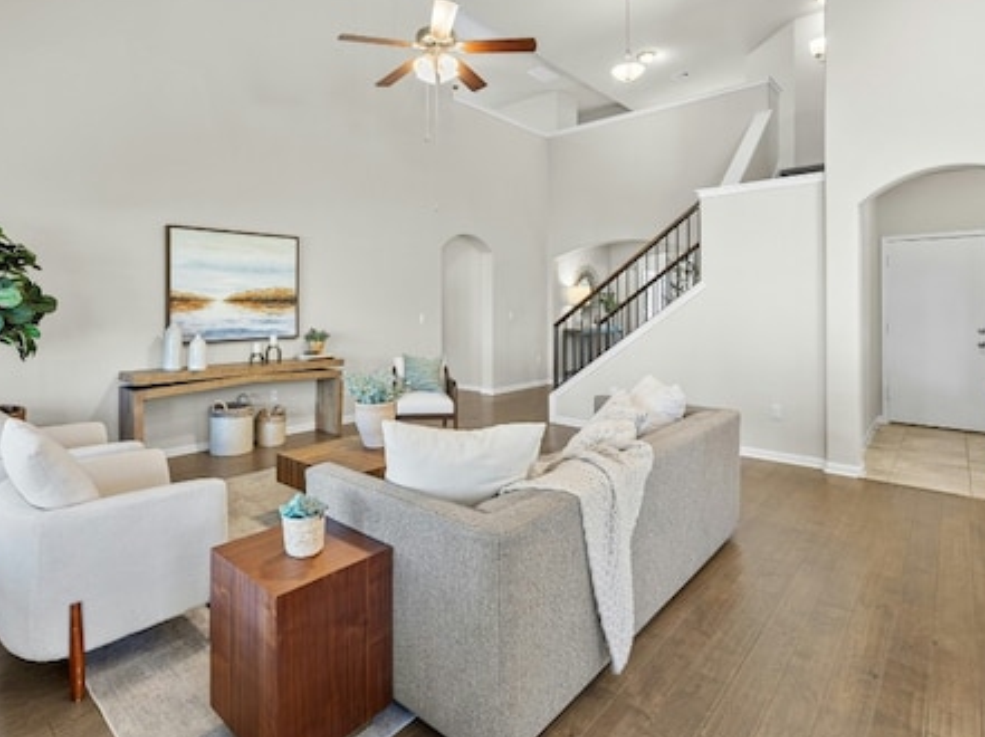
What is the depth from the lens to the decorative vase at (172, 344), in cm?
493.0
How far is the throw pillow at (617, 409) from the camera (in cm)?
284.9
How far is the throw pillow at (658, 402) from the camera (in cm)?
309.6
